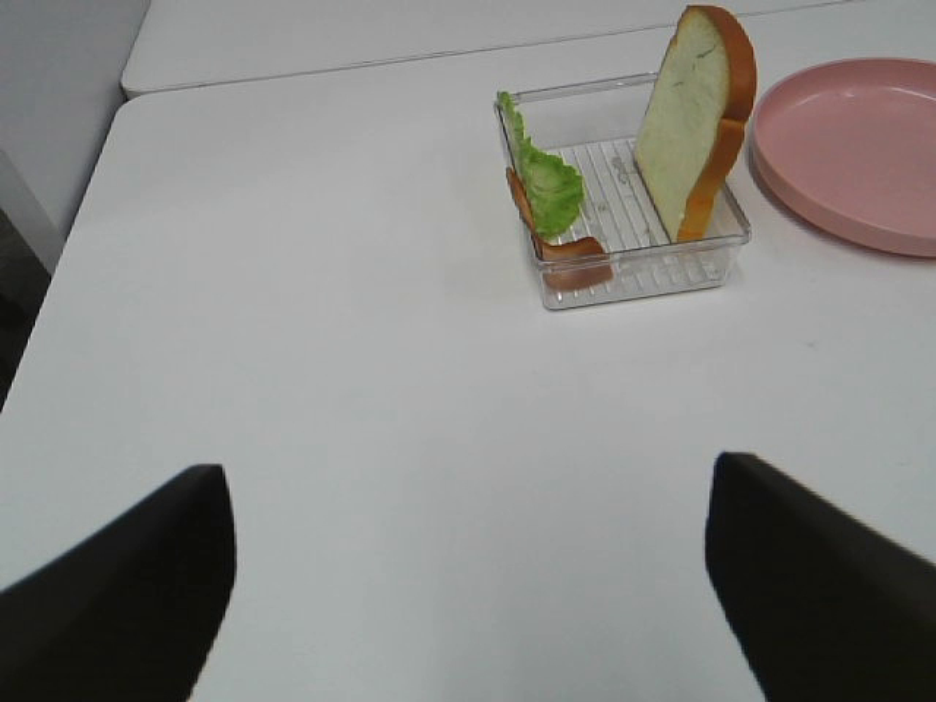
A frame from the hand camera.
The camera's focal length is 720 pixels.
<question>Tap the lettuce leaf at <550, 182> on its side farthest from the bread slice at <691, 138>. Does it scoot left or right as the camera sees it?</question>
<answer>right</answer>
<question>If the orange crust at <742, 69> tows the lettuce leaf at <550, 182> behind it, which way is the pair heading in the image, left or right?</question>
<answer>right</answer>
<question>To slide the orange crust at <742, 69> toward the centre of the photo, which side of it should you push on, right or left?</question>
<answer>right</answer>
